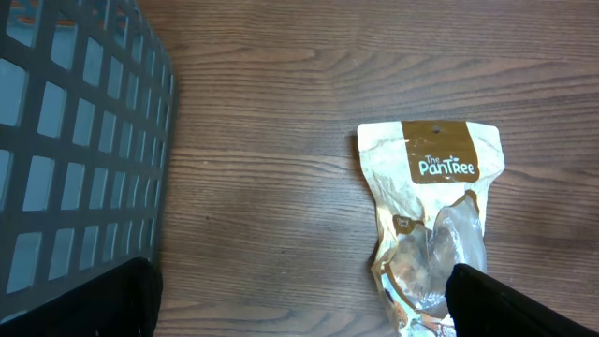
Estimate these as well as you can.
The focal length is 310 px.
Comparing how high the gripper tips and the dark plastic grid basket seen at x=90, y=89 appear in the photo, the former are lower.
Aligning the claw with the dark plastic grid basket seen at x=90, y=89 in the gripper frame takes 12 cm to the left and 4 cm up.
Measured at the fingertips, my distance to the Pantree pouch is 23 cm.
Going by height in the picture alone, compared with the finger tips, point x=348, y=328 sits lower.
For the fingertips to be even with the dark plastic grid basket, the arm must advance 11 cm.
